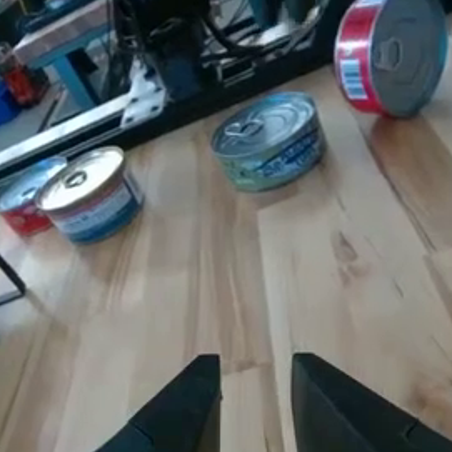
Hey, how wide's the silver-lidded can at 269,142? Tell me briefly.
I'd estimate 0.077 m.
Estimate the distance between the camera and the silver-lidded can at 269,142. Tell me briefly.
Around 0.389 m.
